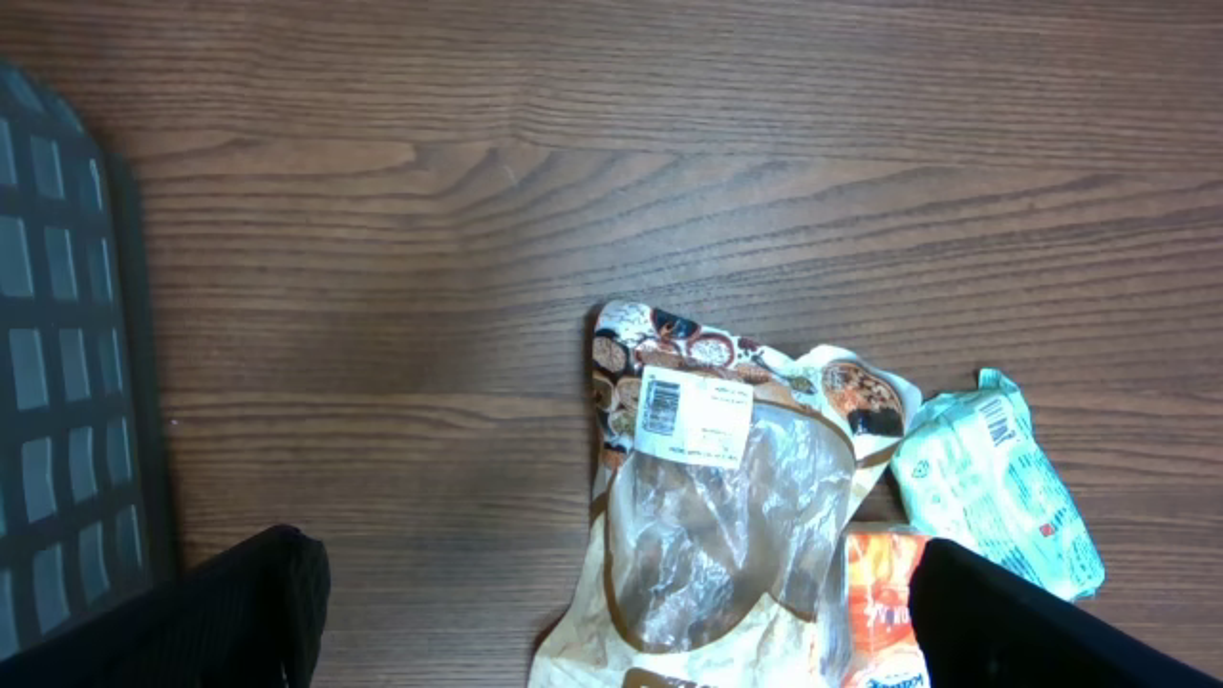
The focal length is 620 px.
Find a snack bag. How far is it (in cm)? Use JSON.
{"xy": [983, 490], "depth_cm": 31.3}
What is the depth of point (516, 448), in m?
0.31
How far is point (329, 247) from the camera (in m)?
0.30
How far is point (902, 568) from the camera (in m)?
0.28
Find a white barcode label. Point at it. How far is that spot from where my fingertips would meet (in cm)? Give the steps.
Where the fingertips would meet: pixel (608, 565), depth ≈ 9.5 cm
White barcode label: pixel (694, 409), depth ≈ 27.0 cm
Ahead = object depth − fingertip depth = 27.0 − 9.5 = 17.5 cm
Right of the fingertips ≈ 3.6 cm
Down from the fingertips ≈ -0.6 cm
Distance = √(ahead² + right² + down²) = √(17.5² + 3.6² + (-0.6)²) = 17.9 cm
